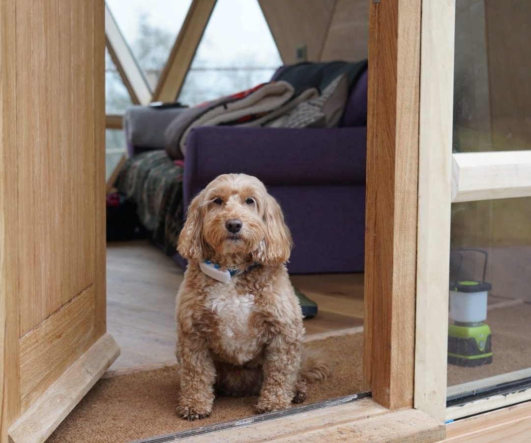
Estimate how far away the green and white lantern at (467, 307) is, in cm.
162.4
